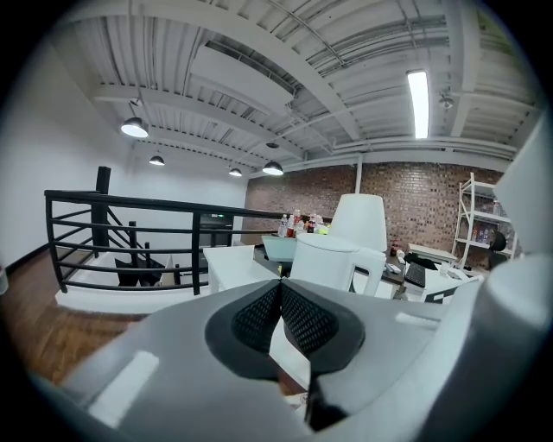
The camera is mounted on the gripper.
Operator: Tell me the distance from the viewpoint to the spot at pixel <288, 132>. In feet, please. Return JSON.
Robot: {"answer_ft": 8.0}
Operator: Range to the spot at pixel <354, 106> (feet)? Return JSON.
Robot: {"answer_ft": 4.7}
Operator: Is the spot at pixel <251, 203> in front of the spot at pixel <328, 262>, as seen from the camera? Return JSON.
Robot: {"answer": false}
